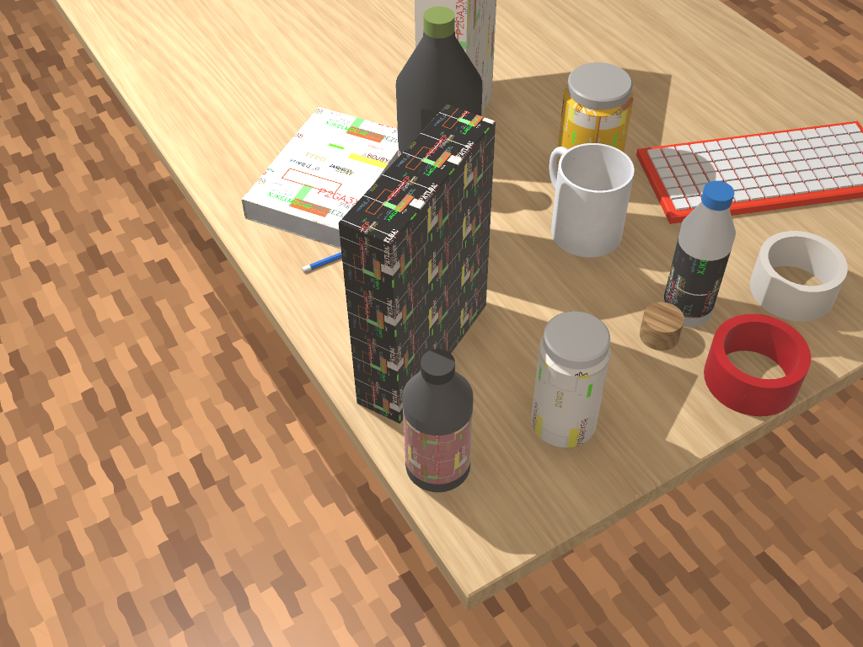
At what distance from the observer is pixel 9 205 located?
7.552 feet

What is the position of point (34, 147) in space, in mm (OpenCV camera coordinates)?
(-943, -419, 2434)

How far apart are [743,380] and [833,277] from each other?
0.212 meters

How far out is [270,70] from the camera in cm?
144.6

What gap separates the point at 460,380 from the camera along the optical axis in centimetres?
91.7

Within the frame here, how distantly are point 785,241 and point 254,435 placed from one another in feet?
3.522

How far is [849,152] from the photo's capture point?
51.04 inches

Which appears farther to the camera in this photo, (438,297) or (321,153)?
(321,153)

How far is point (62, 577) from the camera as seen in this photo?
1.706 metres

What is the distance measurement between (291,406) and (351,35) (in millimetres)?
736

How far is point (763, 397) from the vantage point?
3.369 ft

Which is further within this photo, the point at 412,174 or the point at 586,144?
the point at 586,144

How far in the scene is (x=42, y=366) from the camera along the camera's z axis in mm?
2000

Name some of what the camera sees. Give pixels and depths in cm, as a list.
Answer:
- cylinder [661,326]: 109.1 cm
- keyboard [759,169]: 127.5 cm

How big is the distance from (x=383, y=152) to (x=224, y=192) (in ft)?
0.668

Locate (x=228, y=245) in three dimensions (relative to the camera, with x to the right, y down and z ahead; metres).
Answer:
(-0.241, -0.093, 1.218)

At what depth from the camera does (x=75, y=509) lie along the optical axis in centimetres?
179.0

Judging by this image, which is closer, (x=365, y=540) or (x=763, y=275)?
(x=763, y=275)
